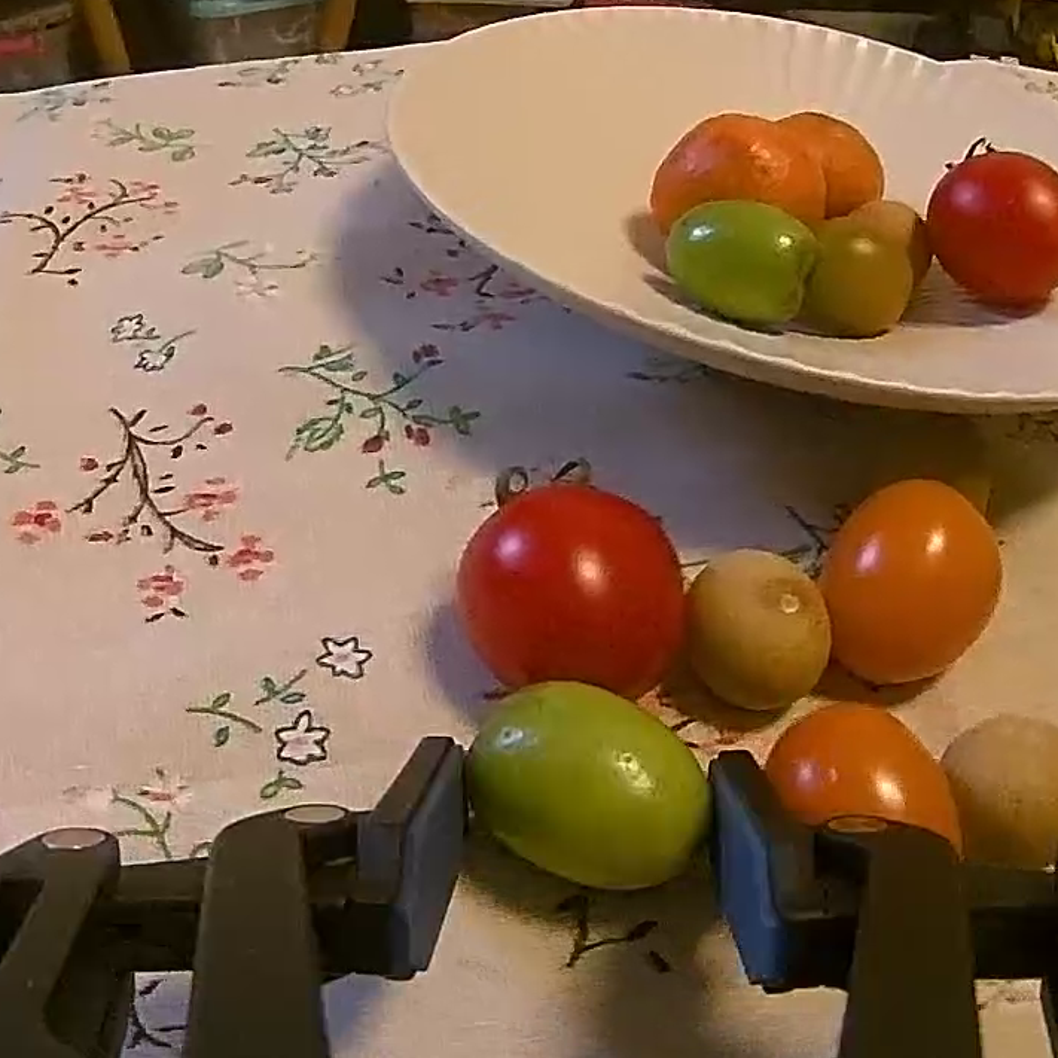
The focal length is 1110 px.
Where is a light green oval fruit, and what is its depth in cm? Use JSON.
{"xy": [590, 783], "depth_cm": 14.1}
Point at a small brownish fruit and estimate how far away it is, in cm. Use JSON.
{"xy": [756, 627], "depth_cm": 17.7}
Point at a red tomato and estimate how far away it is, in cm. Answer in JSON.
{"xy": [570, 590], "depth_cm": 17.0}
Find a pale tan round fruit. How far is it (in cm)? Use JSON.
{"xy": [1021, 787], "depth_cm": 15.3}
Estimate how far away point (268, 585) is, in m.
0.196
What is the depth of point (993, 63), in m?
0.436
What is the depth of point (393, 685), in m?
0.184
